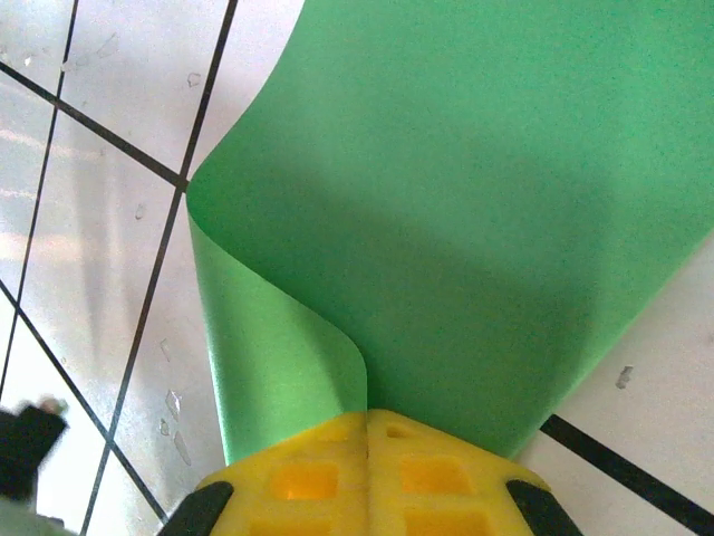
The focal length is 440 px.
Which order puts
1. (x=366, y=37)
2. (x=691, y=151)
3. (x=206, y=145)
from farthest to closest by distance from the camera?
(x=206, y=145), (x=366, y=37), (x=691, y=151)

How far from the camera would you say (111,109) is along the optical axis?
6.32 inches

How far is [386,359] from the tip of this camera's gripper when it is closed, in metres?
0.02

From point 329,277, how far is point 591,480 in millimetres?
62

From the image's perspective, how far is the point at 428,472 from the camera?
0.07 m

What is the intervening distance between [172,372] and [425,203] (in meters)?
0.10

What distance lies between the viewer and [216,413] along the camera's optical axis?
0.413 feet

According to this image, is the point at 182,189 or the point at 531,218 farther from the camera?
the point at 182,189

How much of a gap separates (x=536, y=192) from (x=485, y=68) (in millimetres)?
26

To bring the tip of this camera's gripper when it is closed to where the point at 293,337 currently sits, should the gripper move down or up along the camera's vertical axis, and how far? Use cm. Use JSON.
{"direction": "up", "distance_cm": 2.0}

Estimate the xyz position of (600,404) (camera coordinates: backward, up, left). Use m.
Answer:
(-0.071, -0.022, -0.040)

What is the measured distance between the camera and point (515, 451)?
0.08m

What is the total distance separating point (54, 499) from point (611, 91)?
246 millimetres

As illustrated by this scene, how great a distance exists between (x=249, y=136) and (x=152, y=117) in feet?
0.17

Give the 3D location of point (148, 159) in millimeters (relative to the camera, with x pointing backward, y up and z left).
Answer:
(-146, 38, 69)

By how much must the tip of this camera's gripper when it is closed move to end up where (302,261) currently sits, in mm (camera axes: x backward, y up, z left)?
(-11, 37, 15)

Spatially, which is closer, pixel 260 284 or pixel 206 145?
pixel 260 284

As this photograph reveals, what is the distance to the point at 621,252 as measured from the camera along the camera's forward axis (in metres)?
0.07

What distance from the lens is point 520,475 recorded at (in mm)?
64

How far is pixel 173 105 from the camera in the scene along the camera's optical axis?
138mm

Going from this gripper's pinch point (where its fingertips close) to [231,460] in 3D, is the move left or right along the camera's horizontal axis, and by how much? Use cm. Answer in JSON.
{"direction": "left", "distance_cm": 3.5}

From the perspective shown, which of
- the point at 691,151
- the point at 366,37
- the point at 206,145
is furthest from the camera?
the point at 206,145

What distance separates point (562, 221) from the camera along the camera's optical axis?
0.244 feet

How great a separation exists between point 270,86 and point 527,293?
0.268 feet

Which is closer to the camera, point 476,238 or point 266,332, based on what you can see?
point 476,238

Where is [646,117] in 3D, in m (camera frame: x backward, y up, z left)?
(-0.068, 0.024, -0.045)

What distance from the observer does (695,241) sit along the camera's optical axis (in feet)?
0.21
